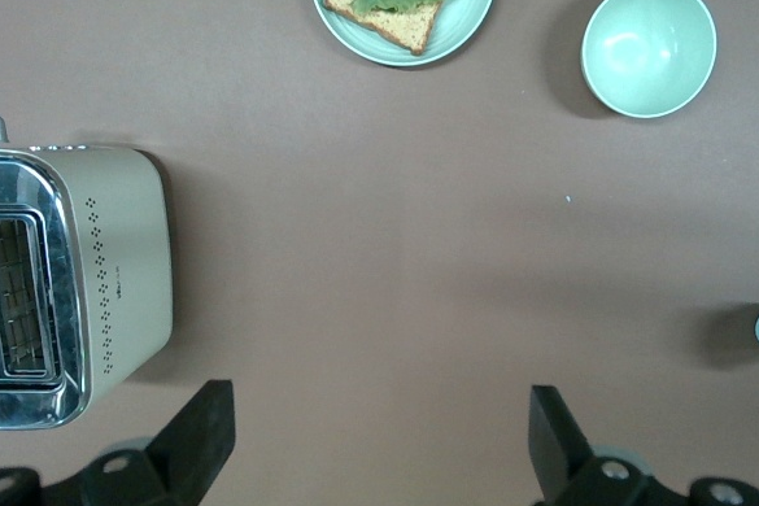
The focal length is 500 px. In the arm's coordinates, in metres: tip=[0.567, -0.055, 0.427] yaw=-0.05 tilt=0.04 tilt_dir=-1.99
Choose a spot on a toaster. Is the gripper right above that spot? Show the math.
Toaster: at (82, 243)
Where the gripper would land: (411, 229)
Offset right in the image ≈ -0.281 m
Offset up in the image ≈ 0.015 m (as if seen from straight overhead; perspective puts the point's pixel below the landing spot)
Image right, in the arm's axes = (cos(yaw), sin(yaw)) = (cos(-0.05), sin(-0.05)) = (0.999, -0.050)
Image up, in the arm's axes = (-sin(yaw), cos(yaw)) = (0.050, 0.999)
Move = offset right × image right + offset up × image up = -0.281 × (0.999, -0.050) + 0.015 × (0.050, 0.999) = (-0.280, 0.029) m
Target = tip + move = (0.567, -0.055) + (-0.280, 0.029) = (0.287, -0.026) m
Distance to move = √((-0.280)² + 0.029²) = 0.281 m
Lined up (within 0.02 m)? 0.281 ≥ 0.02, so no
